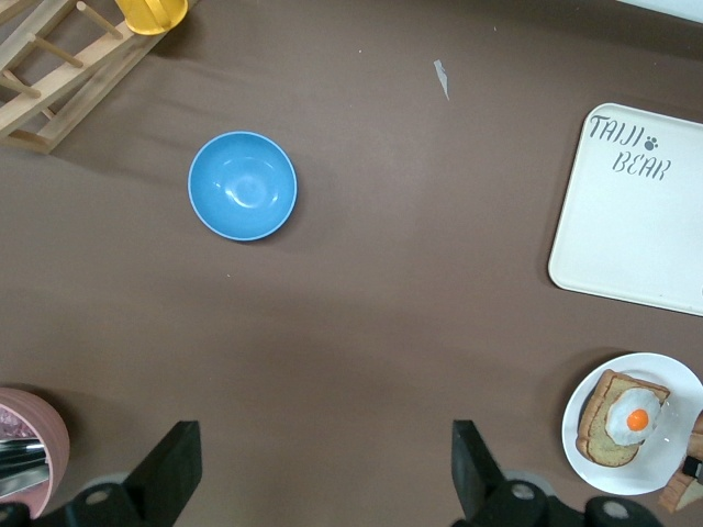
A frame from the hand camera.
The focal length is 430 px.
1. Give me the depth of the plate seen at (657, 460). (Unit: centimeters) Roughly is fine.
63 cm
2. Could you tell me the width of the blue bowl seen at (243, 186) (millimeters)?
133 mm
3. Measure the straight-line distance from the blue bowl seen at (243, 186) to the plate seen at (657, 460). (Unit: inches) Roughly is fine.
29 in
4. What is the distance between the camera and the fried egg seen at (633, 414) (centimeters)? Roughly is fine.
60 cm
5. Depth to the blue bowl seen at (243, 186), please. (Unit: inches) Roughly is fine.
22 in
